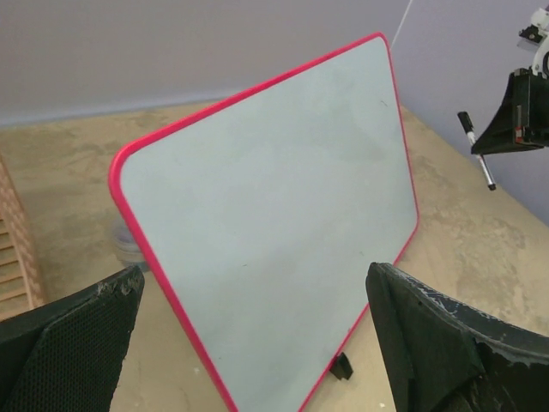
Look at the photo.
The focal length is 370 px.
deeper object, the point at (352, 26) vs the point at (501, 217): point at (352, 26)
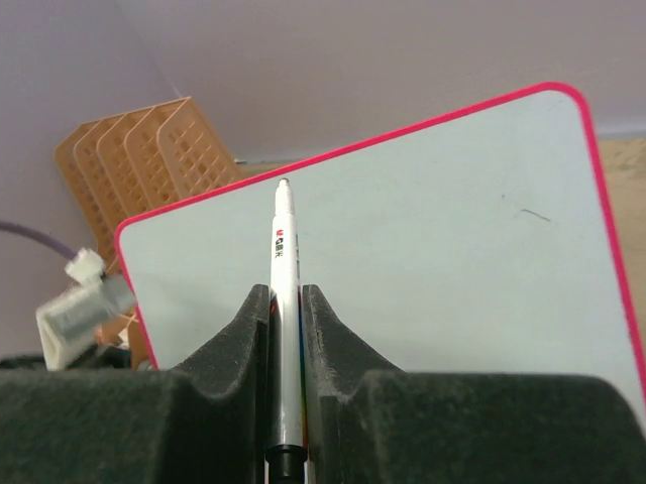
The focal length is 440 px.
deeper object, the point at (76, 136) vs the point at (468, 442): point at (76, 136)
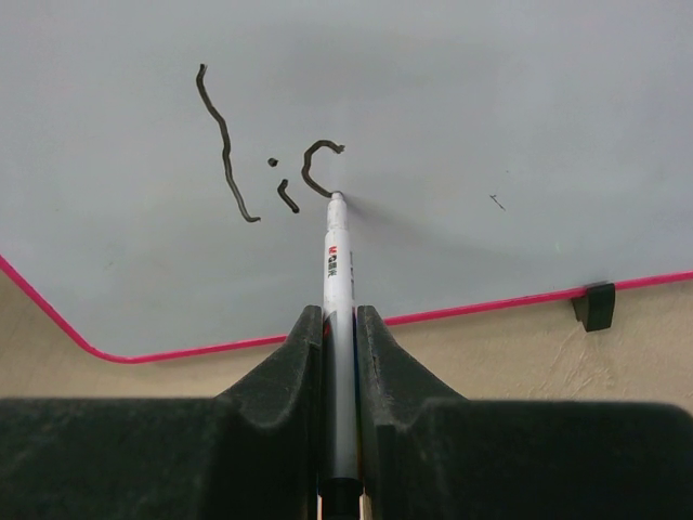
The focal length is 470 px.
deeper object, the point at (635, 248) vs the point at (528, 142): point at (635, 248)
